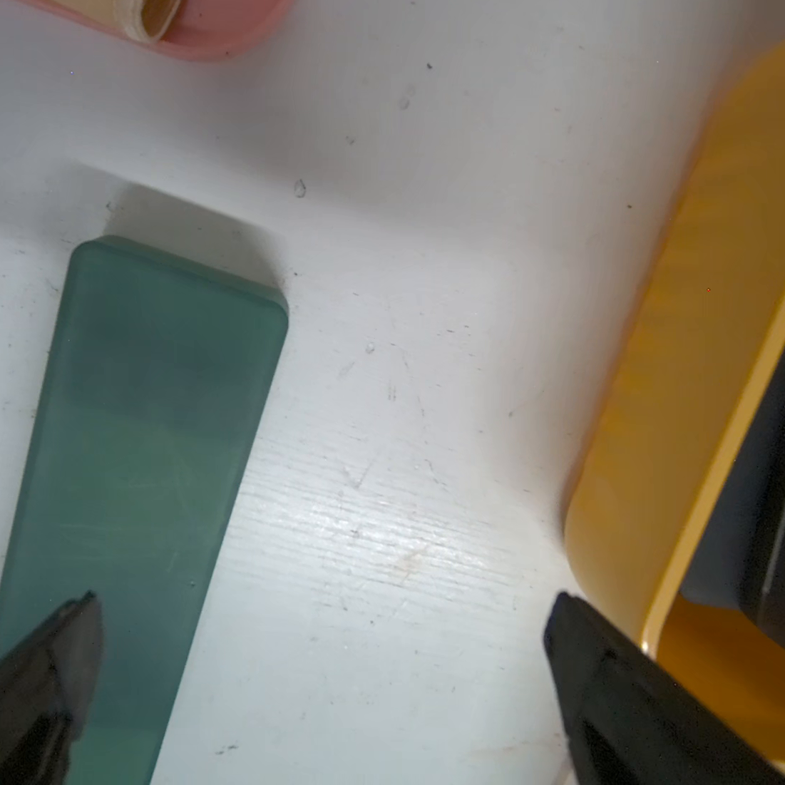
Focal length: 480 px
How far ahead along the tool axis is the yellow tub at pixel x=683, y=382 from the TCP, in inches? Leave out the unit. 3
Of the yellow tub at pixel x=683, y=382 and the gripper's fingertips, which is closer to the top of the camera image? The yellow tub at pixel x=683, y=382.
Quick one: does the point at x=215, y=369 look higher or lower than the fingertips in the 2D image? Higher.
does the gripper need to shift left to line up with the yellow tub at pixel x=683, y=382 No.
